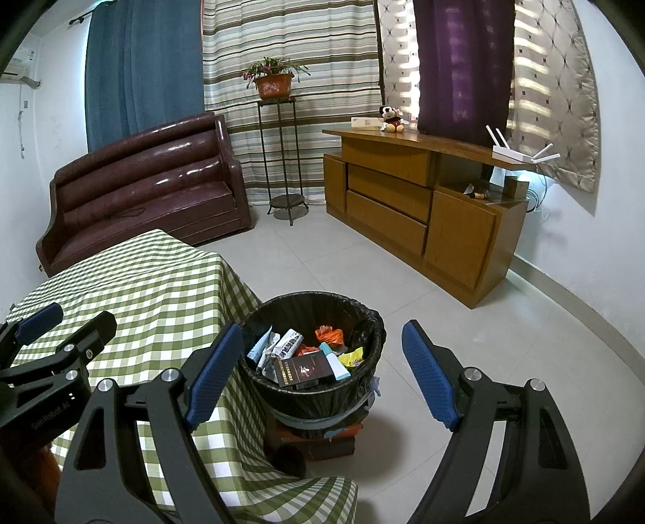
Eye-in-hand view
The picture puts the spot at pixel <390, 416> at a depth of 0.665 m.
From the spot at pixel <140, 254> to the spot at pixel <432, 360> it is 0.632 m.
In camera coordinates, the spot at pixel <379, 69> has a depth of 1.535 m.
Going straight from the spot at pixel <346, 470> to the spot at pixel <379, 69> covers 2.415 m.
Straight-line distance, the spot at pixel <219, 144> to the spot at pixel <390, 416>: 2.229 m.
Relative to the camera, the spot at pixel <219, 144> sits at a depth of 1.861 m.
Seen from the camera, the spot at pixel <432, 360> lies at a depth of 0.081 m.
